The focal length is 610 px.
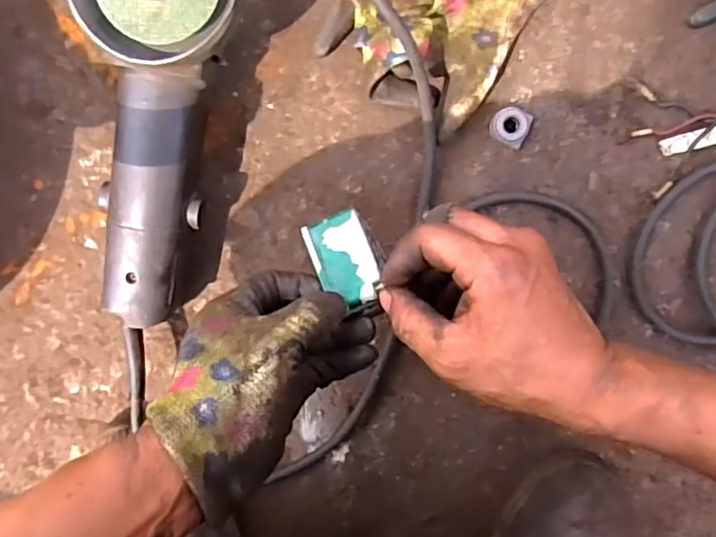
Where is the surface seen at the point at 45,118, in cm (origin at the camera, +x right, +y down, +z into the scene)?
(-24.3, -11.7, 47.0)

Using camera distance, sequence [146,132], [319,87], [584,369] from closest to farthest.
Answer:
[584,369] → [146,132] → [319,87]

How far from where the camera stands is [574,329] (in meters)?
0.325

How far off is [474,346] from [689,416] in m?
0.107

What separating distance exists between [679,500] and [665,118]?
0.317m

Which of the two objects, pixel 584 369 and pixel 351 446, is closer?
pixel 584 369

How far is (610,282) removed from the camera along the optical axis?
48.7 cm

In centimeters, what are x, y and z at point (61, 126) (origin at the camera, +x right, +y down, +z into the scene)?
(-23.2, -11.1, 47.2)

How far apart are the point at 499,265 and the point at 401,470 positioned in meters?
0.267

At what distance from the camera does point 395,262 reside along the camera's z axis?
352mm

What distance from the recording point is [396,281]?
14.09 inches

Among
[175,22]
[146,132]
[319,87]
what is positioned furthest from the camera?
[319,87]

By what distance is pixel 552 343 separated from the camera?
0.316 metres

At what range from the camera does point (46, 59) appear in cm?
46.6

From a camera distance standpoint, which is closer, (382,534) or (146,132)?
(146,132)

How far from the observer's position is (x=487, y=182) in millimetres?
486

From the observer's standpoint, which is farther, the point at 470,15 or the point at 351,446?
the point at 351,446

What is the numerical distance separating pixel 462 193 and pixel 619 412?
0.739ft

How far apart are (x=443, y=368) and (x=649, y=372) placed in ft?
0.342

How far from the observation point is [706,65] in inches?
18.30

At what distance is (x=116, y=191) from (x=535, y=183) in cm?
31.7

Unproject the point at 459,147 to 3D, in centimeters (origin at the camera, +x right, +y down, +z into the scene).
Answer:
(8.0, -9.6, 48.4)

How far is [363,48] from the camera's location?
1.461ft
